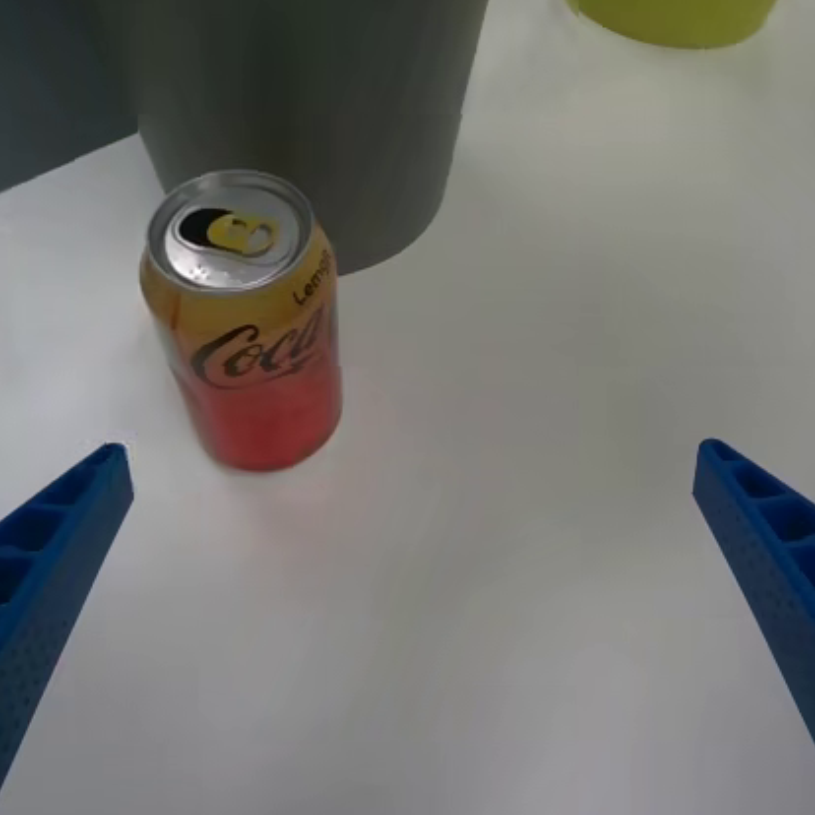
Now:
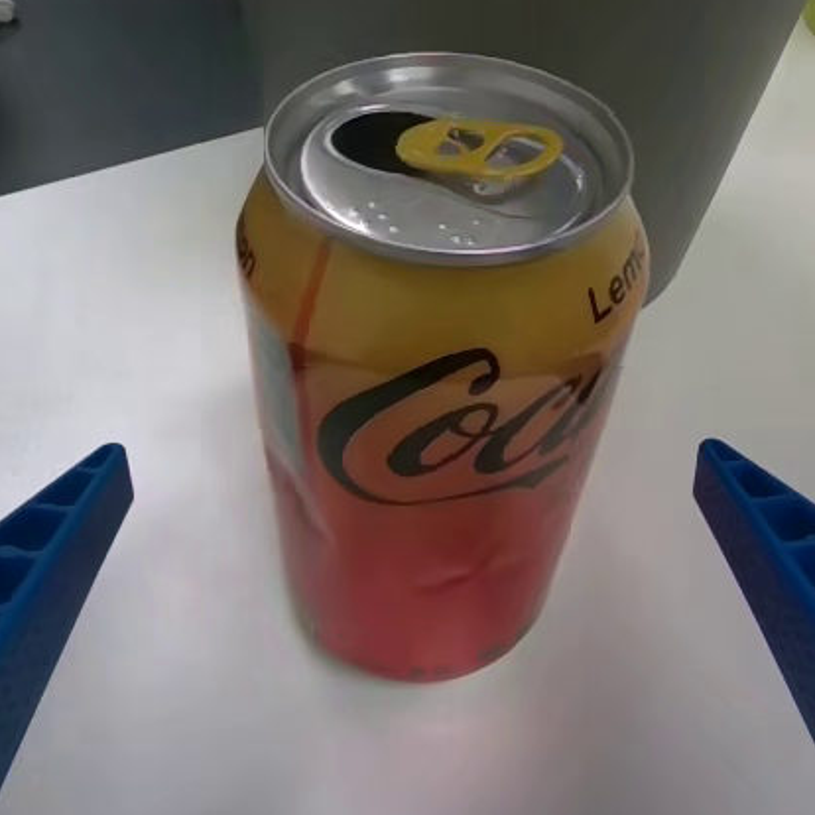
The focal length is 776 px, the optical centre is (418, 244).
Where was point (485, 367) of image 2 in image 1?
[251, 331]
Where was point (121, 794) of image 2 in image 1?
[125, 543]
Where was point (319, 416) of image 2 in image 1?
[189, 356]
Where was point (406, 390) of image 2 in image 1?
[222, 343]
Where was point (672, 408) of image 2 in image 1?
[427, 305]
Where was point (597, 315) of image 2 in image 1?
[299, 302]
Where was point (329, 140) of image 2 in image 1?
[177, 231]
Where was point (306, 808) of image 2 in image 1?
[220, 536]
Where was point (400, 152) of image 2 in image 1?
[209, 237]
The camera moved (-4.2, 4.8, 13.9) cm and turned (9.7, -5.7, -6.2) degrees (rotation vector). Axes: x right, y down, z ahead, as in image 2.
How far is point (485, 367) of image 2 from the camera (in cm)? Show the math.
Match in image 1: (251, 331)
Lens distortion: small
With the camera's turn undone = (251, 331) rotated by (-9.7, 5.7, 6.2) degrees = (311, 450)
Parallax in x = 311 - 485 = -174 px
Pixels from centre = 311 - 418 = -107 px
Depth = (focal length × move right - pixels from centre × move ahead) / parallax = (776 × (-4.2) - (-107) × 13.9) / (-174) = (-3259.2 - (-1487.3)) / (-174) = -1771.9 / (-174) = 10.2 cm
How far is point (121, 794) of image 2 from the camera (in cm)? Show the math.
Match in image 1: (125, 543)
Lens distortion: small
With the camera's turn undone = (125, 543) rotated by (-9.7, 5.7, 6.2) degrees = (152, 660)
Parallax in y = 660 - 794 = -134 px
Pixels from centre = 660 - 244 = 416 px
Depth = (focal length × move down - pixels from centre × move ahead) / parallax = (776 × 4.8 - 416 × 13.9) / (-134) = (3724.8 - 5782.4) / (-134) = -2057.6 / (-134) = 15.4 cm
